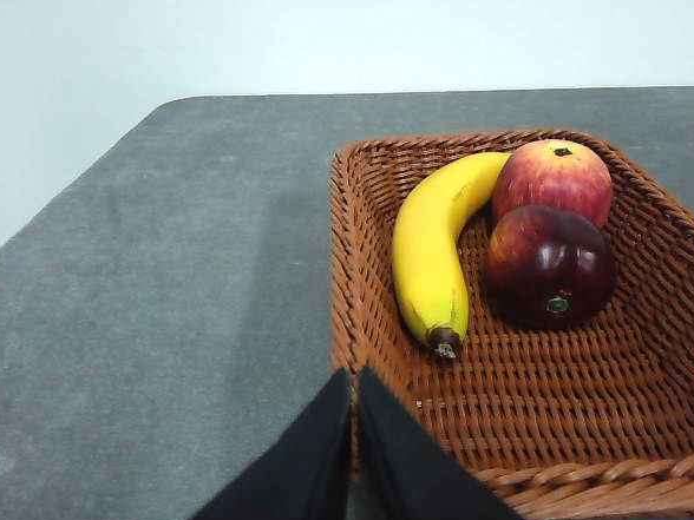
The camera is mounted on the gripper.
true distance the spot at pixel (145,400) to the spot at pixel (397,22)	54 cm.
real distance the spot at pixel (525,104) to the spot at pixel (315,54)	26 cm.
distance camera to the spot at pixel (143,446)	25 cm.
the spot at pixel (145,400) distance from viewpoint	27 cm.
